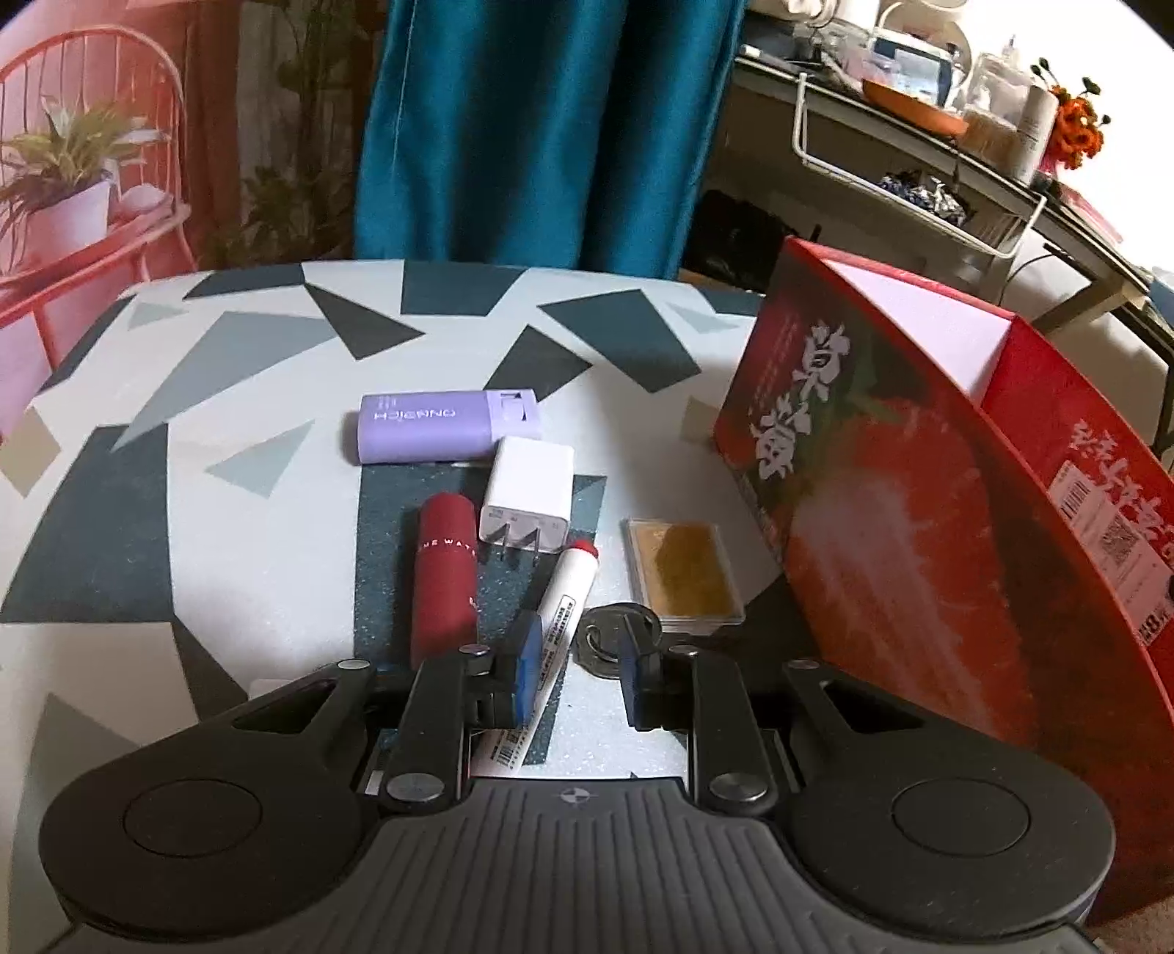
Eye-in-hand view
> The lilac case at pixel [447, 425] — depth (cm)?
24.4
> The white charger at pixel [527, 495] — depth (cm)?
21.8
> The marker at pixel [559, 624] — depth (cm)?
18.8
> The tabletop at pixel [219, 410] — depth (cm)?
25.1
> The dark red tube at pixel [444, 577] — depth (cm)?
18.6
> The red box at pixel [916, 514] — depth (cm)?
15.9
